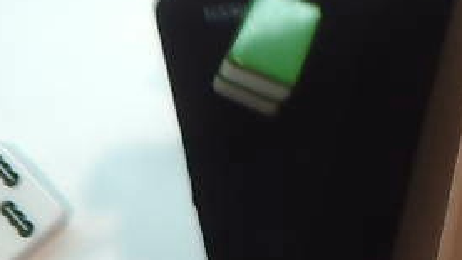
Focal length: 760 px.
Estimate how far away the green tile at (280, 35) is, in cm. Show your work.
True span: about 3.2 cm
Edges: (243, 20), (308, 47)
Span in pixels = sqrt((308 - 243)^2 + (47 - 20)^2) = 70 px
Distance from the camera = focal length * true span / span in pixels = 760 * 3.2 / 70 = 34.7 cm
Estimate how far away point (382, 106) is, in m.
0.39
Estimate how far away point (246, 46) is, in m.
0.34
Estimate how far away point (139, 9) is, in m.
0.39
